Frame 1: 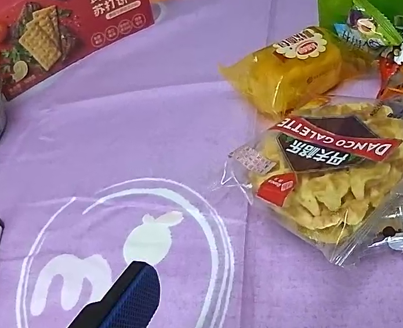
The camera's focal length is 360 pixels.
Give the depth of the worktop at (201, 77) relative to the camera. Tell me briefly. About 31.3 cm.
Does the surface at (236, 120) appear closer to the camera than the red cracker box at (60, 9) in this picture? yes
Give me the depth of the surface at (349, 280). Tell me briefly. Estimated at 15.8 cm.
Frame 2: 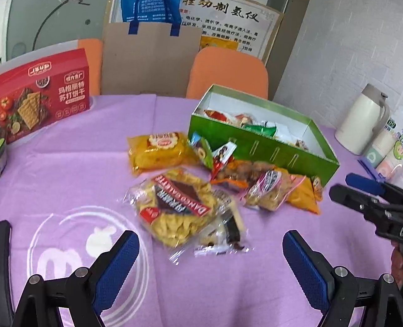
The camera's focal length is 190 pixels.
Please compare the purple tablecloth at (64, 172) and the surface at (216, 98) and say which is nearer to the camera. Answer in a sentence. The purple tablecloth at (64, 172) is closer to the camera.
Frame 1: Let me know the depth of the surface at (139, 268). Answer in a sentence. The surface at (139, 268) sits about 10.6 cm away.
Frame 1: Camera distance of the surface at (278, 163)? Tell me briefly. Somewhere near 18.1 cm.
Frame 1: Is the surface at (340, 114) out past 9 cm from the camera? yes
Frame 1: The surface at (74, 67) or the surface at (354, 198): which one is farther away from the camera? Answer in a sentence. The more distant is the surface at (74, 67).
